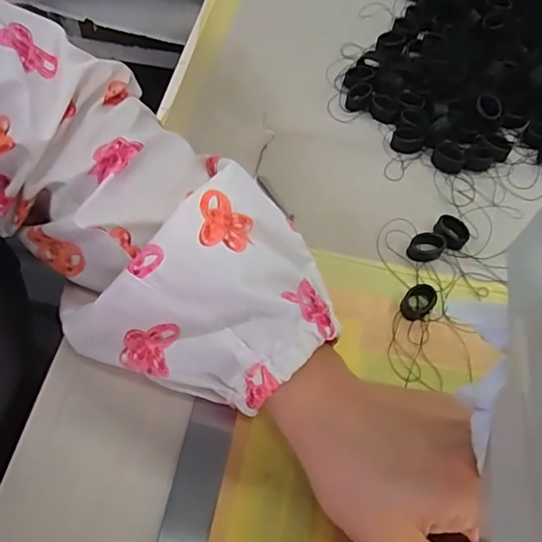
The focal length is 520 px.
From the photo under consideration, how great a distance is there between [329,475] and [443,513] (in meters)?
0.044

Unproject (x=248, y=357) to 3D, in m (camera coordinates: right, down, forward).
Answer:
(-0.009, 0.036, 0.215)

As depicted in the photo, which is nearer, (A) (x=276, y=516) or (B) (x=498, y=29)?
(A) (x=276, y=516)

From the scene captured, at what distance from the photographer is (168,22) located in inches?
26.74

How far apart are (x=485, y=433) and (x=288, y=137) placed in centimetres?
22.4

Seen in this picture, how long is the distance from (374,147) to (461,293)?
0.363 ft

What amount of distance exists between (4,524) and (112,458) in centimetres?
5.2

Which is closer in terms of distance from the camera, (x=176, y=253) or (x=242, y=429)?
(x=176, y=253)

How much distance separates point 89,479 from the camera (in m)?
0.247

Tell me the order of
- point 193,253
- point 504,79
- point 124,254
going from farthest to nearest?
1. point 504,79
2. point 124,254
3. point 193,253

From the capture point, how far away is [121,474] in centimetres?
24.9

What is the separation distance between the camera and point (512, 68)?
0.361 meters

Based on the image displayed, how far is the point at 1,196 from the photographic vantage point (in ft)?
0.798

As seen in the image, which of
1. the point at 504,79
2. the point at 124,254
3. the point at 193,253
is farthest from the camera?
the point at 504,79

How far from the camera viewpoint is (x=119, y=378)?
26.7 centimetres

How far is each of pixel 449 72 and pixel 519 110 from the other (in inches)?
2.13

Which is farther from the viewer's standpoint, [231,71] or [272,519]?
[231,71]

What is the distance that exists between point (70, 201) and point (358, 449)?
0.562 feet

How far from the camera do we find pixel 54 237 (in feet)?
0.839

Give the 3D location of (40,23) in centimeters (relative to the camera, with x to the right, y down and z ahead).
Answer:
(-11.2, -12.0, 25.3)

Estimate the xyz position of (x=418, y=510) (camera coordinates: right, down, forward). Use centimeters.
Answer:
(5.5, 9.0, 19.7)

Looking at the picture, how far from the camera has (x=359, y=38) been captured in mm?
382

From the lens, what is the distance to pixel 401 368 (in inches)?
10.74
